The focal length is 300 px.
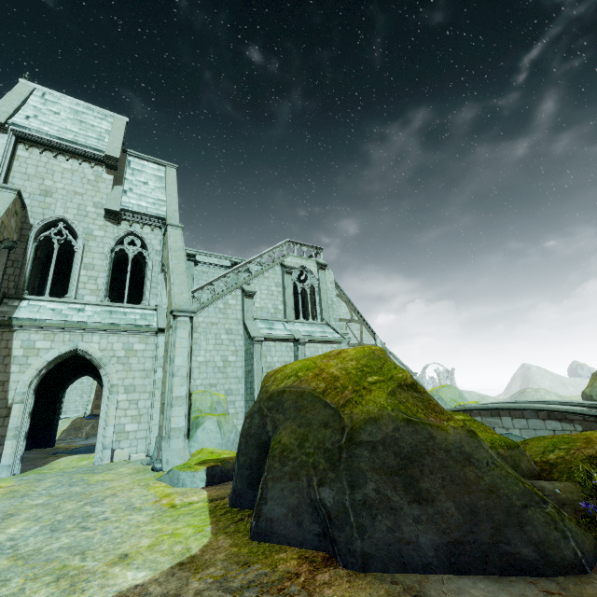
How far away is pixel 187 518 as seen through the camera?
19.4ft

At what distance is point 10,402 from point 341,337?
58.4 feet

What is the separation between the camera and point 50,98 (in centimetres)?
1806

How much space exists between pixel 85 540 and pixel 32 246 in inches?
562

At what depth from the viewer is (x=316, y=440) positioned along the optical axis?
5238mm

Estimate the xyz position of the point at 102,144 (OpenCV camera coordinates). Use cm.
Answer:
(-1140, -896, 1733)

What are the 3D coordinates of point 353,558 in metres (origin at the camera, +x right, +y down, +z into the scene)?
(0.71, 3.36, 3.86)

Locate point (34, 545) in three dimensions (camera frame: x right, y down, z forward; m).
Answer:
(-4.56, 4.27, 5.17)

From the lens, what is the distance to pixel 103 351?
13789 millimetres

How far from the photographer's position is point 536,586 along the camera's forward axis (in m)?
3.27

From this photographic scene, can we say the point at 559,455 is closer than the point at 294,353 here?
Yes

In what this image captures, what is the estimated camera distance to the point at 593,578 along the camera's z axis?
3279 mm

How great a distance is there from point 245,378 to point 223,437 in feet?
20.7

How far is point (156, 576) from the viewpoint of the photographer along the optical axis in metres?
3.96

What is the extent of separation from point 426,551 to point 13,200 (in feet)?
59.5

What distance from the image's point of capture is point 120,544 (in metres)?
4.98

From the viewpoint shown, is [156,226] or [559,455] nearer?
[559,455]

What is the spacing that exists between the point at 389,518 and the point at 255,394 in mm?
13512

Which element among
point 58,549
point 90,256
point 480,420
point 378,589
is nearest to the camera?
point 378,589

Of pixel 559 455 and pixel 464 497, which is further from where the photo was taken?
pixel 559 455

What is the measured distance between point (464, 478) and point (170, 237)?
15853 millimetres

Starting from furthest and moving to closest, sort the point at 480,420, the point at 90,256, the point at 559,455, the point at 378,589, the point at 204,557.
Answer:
the point at 480,420
the point at 90,256
the point at 559,455
the point at 204,557
the point at 378,589

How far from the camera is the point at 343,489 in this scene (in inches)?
172
